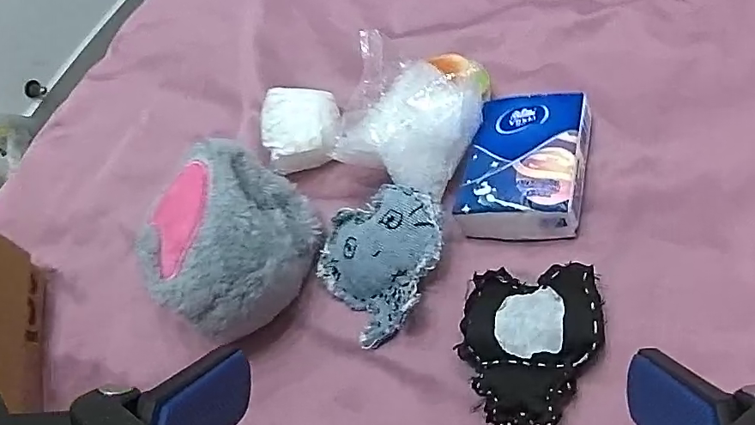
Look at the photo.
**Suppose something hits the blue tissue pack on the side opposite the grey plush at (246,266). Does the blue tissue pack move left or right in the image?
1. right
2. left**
2

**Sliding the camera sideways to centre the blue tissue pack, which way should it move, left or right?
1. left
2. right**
2

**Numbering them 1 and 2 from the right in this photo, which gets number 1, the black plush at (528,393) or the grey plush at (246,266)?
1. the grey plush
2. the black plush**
2

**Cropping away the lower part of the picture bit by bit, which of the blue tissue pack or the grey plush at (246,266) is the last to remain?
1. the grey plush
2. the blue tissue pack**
2

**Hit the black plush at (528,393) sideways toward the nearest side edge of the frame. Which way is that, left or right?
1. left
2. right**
2

